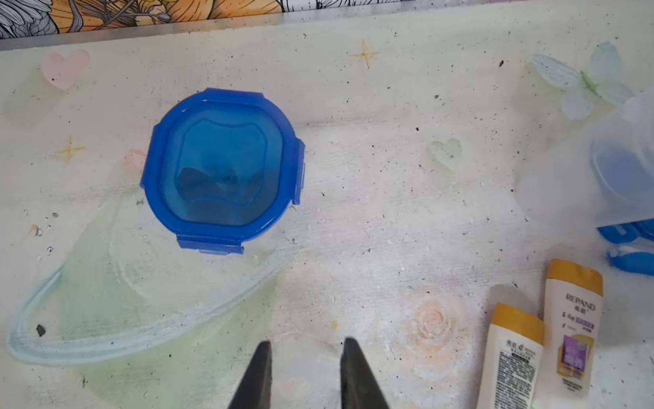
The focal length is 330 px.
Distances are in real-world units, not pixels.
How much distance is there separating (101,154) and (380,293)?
304 millimetres

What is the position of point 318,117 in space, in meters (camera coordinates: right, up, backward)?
(-0.011, 0.088, -0.344)

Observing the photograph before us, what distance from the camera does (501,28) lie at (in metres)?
0.384

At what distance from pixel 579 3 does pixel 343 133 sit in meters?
0.339

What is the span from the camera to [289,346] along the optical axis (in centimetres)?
29.3

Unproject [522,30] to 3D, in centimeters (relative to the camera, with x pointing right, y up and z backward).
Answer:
(23.1, 19.4, -38.5)

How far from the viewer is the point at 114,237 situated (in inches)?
11.87

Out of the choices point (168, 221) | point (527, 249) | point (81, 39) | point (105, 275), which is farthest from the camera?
point (81, 39)

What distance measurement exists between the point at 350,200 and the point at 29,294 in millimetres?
304

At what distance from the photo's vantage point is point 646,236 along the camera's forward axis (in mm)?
331

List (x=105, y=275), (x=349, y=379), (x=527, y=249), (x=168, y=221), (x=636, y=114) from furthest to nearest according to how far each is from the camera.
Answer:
1. (x=527, y=249)
2. (x=105, y=275)
3. (x=636, y=114)
4. (x=168, y=221)
5. (x=349, y=379)

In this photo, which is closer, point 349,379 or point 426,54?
point 349,379

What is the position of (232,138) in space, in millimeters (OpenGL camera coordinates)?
(-54, 35, -181)

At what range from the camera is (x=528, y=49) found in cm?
38.0

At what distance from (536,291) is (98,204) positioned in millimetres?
423

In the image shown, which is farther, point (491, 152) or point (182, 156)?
point (491, 152)

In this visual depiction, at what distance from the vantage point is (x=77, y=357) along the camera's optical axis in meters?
0.278

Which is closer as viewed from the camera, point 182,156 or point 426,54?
point 182,156

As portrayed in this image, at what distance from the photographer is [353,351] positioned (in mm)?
92

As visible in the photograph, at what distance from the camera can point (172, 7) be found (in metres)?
0.358

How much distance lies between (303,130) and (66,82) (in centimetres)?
26.3

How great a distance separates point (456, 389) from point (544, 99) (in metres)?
0.296

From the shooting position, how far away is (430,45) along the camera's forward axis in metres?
0.373
